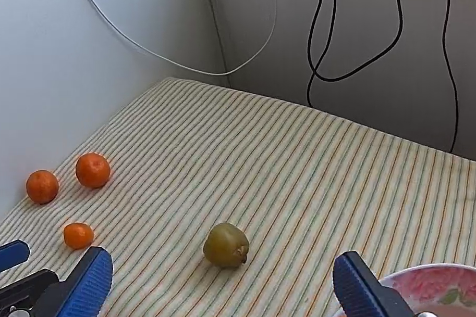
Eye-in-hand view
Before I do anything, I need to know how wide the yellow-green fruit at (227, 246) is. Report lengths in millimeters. I'd estimate 32 mm.
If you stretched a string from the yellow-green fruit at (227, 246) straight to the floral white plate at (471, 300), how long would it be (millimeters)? About 178 mm apart.
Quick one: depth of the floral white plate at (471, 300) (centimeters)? About 15 cm.
